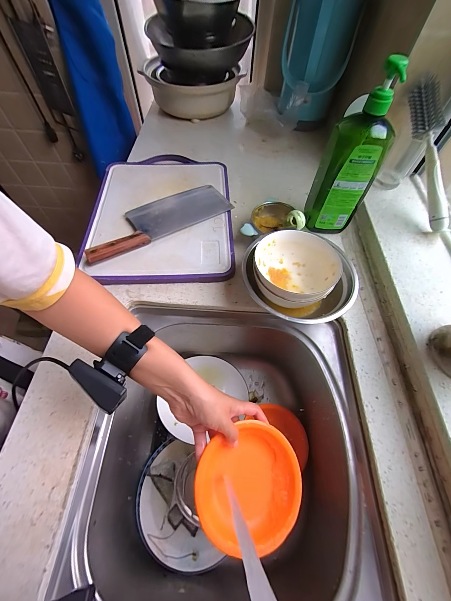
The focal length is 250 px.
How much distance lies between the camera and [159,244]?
52.0 cm

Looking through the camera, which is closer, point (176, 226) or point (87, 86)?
point (176, 226)

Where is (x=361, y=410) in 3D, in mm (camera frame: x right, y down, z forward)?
(208, 168, 383)

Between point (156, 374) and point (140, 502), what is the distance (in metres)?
0.31

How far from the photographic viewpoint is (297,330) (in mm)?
470

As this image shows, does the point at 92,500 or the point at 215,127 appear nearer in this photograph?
the point at 92,500

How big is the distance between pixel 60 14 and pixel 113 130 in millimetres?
241

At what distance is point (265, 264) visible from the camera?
45.9 cm

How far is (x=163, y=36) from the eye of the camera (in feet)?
2.45

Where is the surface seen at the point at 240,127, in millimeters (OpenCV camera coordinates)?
(51, -586, 851)

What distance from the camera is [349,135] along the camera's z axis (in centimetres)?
40.6

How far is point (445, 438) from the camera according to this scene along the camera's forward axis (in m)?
0.33

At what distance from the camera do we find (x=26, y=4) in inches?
21.96

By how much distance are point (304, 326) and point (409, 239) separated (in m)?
0.28

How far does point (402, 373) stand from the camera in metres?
0.40

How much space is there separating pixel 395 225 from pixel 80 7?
855 mm

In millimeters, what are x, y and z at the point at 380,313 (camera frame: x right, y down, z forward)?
(287, 25, 465)

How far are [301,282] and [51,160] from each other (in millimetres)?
981

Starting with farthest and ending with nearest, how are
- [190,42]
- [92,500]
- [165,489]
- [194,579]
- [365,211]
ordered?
[190,42], [365,211], [165,489], [194,579], [92,500]

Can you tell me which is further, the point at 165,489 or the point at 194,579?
the point at 165,489

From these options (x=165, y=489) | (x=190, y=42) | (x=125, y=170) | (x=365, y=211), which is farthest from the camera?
(x=190, y=42)

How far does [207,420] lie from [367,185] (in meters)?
0.47

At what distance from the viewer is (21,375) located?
43.5 centimetres
